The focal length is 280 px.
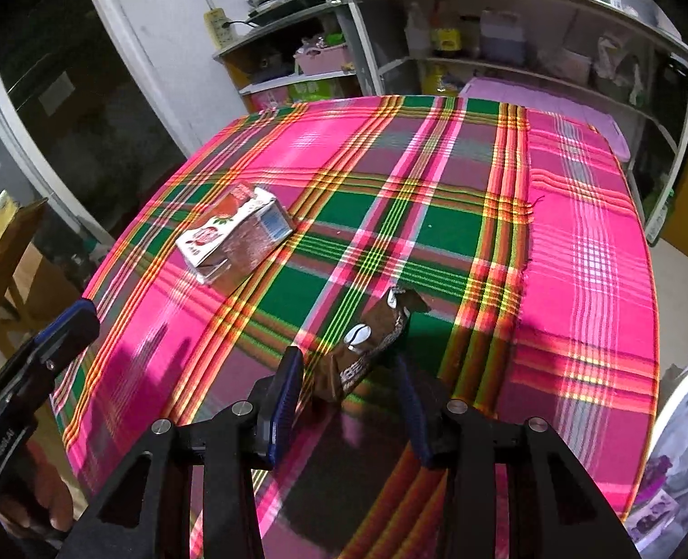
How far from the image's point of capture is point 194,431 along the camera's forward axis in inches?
2.70

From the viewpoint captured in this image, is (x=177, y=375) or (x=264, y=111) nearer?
(x=177, y=375)

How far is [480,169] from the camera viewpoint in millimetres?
183

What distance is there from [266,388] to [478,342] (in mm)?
96

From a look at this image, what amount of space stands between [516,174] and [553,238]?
0.066 m

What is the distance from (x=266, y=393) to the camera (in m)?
0.087

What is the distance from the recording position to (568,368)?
9.5 cm

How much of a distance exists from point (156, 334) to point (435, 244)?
0.713 ft

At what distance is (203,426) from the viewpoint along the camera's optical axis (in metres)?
0.071

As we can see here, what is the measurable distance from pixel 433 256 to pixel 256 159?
24.7 cm

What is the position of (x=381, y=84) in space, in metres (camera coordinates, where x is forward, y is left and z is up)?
(0.781, -0.127, 0.671)

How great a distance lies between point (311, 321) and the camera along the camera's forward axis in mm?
153

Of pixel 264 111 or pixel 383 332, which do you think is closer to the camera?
pixel 383 332

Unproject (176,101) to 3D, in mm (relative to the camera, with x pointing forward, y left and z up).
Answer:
(893, 756, 807)

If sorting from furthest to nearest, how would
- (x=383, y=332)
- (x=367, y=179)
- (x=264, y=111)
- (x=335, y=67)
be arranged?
(x=335, y=67) → (x=264, y=111) → (x=367, y=179) → (x=383, y=332)

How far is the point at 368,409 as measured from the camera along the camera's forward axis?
0.117m

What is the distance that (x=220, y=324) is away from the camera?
0.171 metres

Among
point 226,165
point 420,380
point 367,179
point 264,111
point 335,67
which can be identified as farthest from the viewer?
point 335,67

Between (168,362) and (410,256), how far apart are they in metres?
0.181

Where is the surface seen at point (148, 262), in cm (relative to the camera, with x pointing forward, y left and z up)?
(25.1, 21.4, 2.0)

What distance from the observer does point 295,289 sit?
0.169 meters

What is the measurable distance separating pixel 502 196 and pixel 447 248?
0.063 meters

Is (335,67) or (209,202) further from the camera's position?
(335,67)
